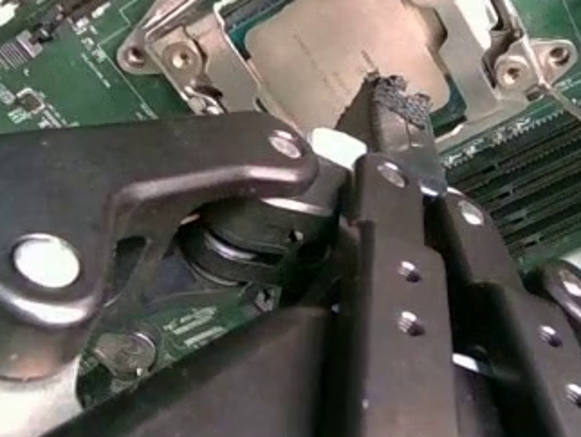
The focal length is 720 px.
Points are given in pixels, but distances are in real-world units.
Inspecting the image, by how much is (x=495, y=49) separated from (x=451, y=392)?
12.3 cm

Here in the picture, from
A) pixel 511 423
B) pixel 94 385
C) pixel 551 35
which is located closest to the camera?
pixel 511 423

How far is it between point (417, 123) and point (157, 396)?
96 millimetres

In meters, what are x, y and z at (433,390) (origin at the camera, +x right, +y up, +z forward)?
(0.015, -0.018, 0.075)

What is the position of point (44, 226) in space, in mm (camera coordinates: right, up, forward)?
(-25, -1, 75)

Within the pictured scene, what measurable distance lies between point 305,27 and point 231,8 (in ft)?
0.06

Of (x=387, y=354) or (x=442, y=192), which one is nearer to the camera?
(x=387, y=354)

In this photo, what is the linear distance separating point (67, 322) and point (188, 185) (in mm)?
31

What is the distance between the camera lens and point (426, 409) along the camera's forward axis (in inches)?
2.85

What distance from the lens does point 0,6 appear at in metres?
0.16

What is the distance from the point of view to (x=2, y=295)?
0.07 metres

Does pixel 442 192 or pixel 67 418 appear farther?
pixel 442 192

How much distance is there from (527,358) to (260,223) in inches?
1.71

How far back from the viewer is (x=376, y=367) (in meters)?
0.07

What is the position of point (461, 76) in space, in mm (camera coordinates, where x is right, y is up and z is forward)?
(42, 35, 172)

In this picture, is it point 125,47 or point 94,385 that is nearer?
point 125,47

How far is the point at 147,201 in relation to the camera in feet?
0.29

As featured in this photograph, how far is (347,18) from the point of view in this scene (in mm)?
167

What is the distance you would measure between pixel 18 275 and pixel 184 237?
43 millimetres

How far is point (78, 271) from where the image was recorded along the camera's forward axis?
0.07m

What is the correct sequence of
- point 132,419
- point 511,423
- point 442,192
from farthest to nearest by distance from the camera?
1. point 442,192
2. point 511,423
3. point 132,419

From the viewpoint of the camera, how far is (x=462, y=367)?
0.310 ft

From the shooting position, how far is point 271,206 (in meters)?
0.11
